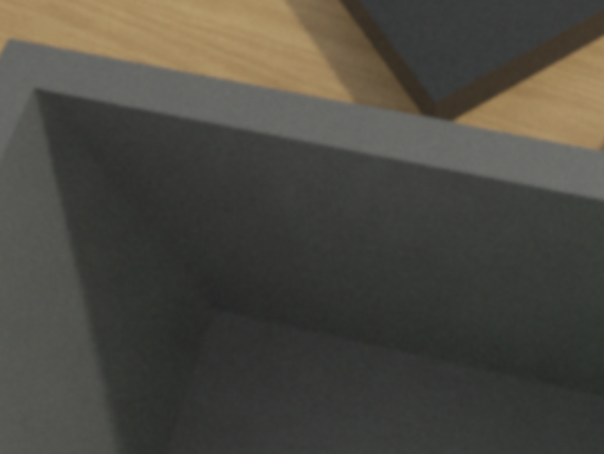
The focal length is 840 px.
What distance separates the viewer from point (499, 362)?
389mm

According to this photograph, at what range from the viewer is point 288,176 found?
25.0cm

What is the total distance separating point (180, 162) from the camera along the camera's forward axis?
0.867ft

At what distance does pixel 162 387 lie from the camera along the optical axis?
393 mm
